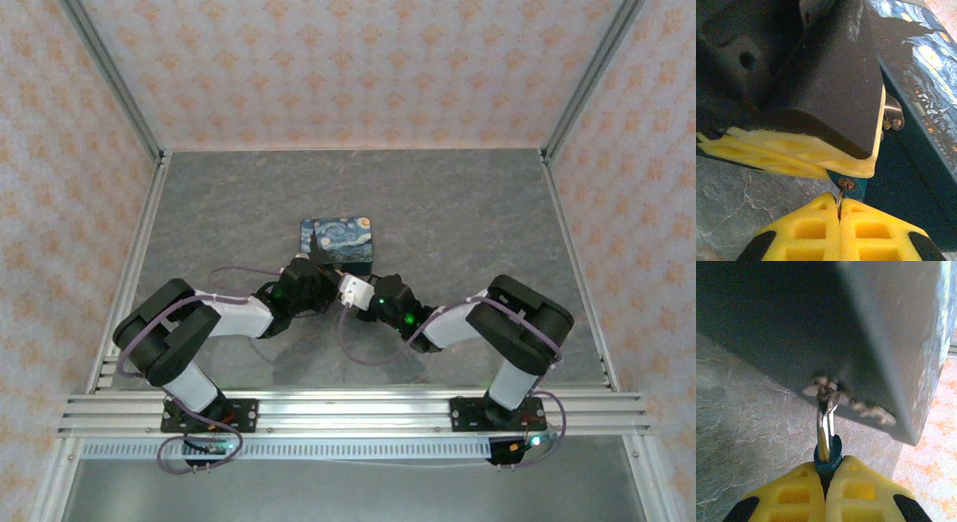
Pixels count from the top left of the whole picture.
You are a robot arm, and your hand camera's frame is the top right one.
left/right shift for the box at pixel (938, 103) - 0.054 metres to the right
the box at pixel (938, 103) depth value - 0.121 metres
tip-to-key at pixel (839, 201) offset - 0.001 metres to the left, 0.008 metres up, 0.004 metres back
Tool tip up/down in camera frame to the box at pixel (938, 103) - up
